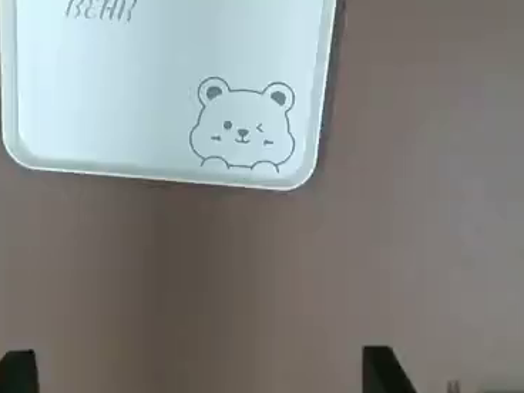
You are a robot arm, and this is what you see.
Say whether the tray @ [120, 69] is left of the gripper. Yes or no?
yes
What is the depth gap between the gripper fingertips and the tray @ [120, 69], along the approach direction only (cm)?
39 centimetres.
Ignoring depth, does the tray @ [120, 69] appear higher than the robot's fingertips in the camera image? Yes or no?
Yes.
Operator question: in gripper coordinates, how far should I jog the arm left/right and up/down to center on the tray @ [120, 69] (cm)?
10 centimetres left, 10 centimetres up.
